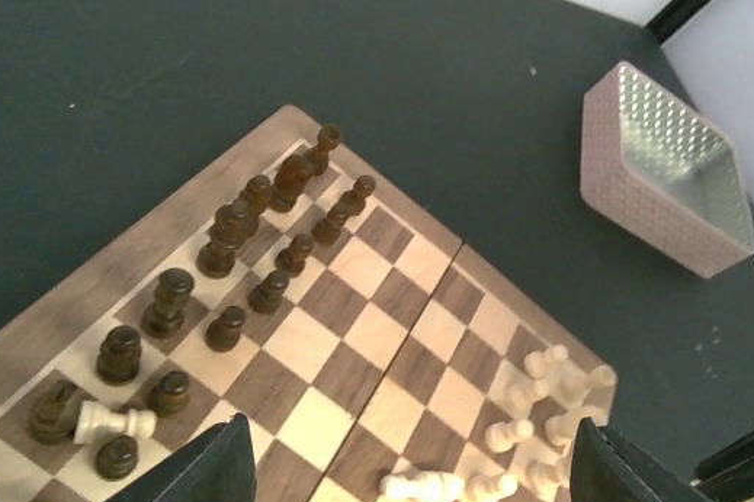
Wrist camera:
<question>gripper to the pale cream wooden chessman located at (98, 422): go left or go right? Answer in a sentence.</question>
<answer>In the photo, the pale cream wooden chessman located at (98, 422) is found to the left of the gripper.</answer>
<question>gripper to the board located at (398, 321): go left or go right? Answer in a sentence.</question>
<answer>In the photo, the board located at (398, 321) is found to the left of the gripper.</answer>
<question>gripper to the pale pawn located at (501, 435): go left or go right? Answer in a sentence.</question>
<answer>In the photo, the pale pawn located at (501, 435) is found to the right of the gripper.</answer>
<question>gripper to the dark brown round-based chessman located at (116, 457): go left or go right? Answer in a sentence.</question>
<answer>In the photo, the dark brown round-based chessman located at (116, 457) is found to the left of the gripper.</answer>
<question>The pale pawn located at (501, 435): how far in front of the fingers, along the direction the hand points (inches)? Answer in a sentence.</question>
<answer>The forward offset of the pale pawn located at (501, 435) from the gripper's fingertips along the gripper's pointing direction is 6.4 inches.</answer>
<question>How much reach is still needed along the approach axis to get level with the dark brown round-based chessman located at (116, 457) (inches)? Answer in a sentence.</question>
<answer>In the gripper's forward direction, the gap from the tips to the dark brown round-based chessman located at (116, 457) measures 3.1 inches.</answer>
